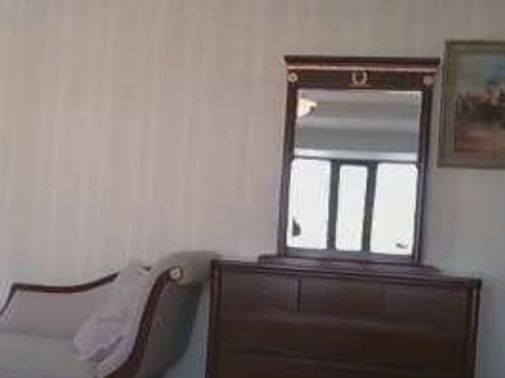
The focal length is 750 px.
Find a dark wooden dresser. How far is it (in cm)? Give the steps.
Pixel: (367, 331)
Endpoints: (210, 328), (474, 338)
Size in pixels = √((474 − 210)² + (338 − 328)²) = 264 px
Physical size ≈ 113.4 cm
Distance = focal length × physical size / size in pixels = 750 × 113.4 / 264 = 322.2 cm
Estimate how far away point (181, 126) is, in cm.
387.3
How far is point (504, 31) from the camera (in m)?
3.55
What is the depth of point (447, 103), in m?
3.60
